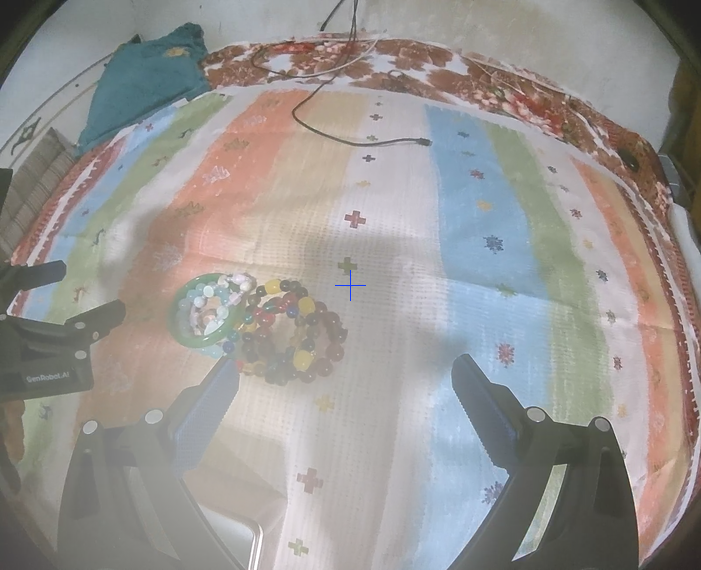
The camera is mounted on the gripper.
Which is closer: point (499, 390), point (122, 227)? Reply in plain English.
I'd say point (499, 390).
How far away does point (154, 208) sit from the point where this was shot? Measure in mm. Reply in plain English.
Close to 258 millimeters.
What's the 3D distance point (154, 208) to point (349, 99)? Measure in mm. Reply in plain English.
My estimate is 360 millimeters.
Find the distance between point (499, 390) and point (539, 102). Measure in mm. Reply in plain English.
It comes to 766 millimeters.
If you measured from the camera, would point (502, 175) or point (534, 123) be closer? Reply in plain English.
I'd say point (502, 175).
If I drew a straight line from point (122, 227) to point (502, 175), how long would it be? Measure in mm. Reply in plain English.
About 503 millimeters, straight-line.
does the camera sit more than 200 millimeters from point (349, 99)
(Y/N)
Y.
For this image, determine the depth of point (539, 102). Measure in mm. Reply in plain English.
It's 441 millimeters away.
